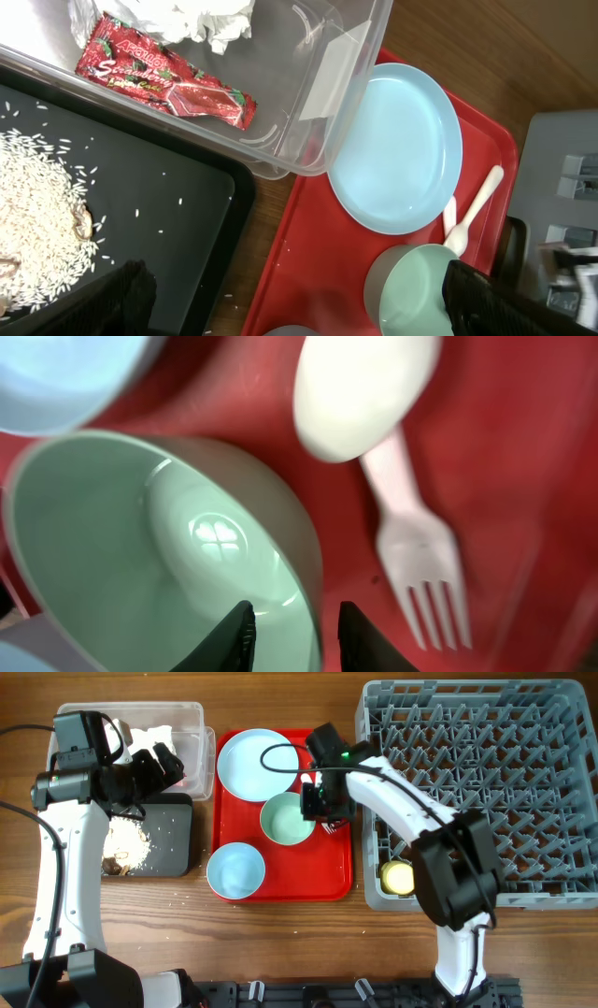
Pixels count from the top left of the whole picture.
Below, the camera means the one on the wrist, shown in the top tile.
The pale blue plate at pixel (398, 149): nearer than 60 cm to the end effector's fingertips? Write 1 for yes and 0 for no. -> 1
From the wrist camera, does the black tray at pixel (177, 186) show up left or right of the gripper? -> left
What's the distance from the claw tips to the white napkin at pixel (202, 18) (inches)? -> 8.9 in
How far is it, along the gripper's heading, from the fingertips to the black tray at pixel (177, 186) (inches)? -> 6.1 in
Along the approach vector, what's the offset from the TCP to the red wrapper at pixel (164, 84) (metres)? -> 0.179 m
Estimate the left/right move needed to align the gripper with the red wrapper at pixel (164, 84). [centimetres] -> left by 10.9 cm
